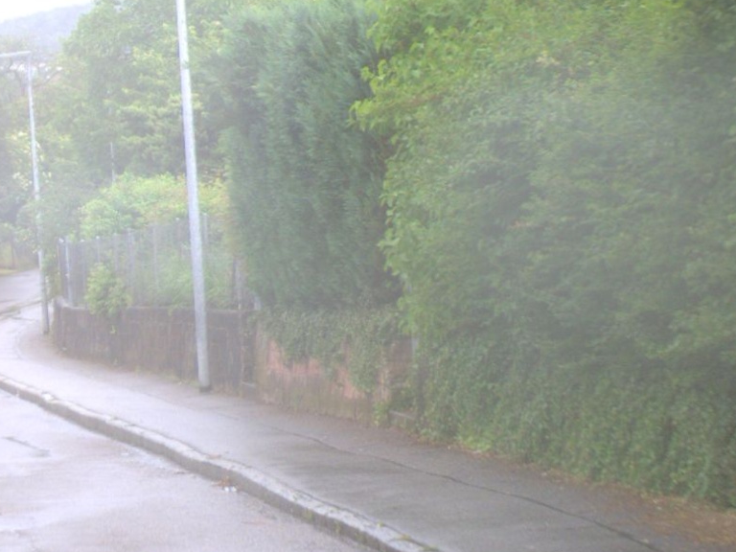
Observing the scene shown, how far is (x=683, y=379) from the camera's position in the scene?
18.2 m

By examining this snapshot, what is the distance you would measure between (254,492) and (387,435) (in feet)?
11.3

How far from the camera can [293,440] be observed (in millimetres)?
26851

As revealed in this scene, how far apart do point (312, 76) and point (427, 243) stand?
15.1ft

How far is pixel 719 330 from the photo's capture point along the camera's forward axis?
1564 centimetres

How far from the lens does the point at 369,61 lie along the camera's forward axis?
26.4 m

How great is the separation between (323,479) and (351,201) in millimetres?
5574

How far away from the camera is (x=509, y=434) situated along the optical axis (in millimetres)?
22812

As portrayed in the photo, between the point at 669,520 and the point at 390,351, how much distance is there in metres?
10.1

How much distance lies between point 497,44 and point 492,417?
332 cm

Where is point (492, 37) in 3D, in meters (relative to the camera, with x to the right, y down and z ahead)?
(0.87, -1.66, 23.09)

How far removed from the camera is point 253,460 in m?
24.8

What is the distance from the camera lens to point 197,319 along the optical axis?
135ft

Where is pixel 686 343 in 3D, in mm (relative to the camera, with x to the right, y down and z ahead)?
(1695, 360, 17580)

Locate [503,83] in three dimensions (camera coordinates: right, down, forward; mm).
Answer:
(833, -1175, 20269)

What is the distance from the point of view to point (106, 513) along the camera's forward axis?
2185 centimetres

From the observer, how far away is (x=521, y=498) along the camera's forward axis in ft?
62.6

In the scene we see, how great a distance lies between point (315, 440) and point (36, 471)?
2262 millimetres
